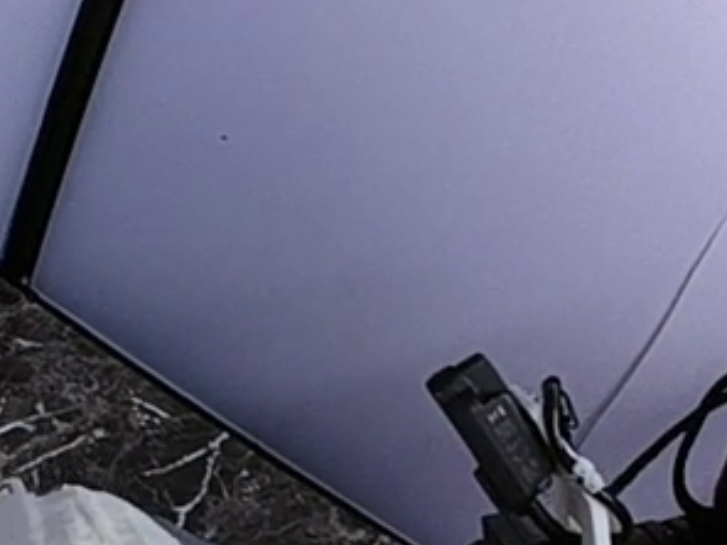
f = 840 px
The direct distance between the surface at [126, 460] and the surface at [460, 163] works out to 0.382 metres.
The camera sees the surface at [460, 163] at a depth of 0.724 metres.
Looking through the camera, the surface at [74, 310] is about 0.895 metres away.
